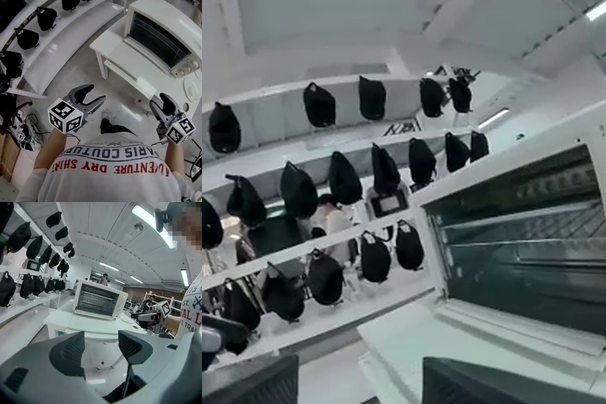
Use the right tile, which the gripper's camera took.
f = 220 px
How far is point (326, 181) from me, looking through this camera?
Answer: about 60.9 in
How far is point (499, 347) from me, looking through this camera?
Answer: about 11.0 in
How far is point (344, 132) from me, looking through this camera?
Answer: about 68.9 in
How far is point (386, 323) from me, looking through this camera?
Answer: about 18.5 in
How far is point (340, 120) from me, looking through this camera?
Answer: about 63.4 in
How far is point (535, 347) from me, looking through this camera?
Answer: about 9.1 in
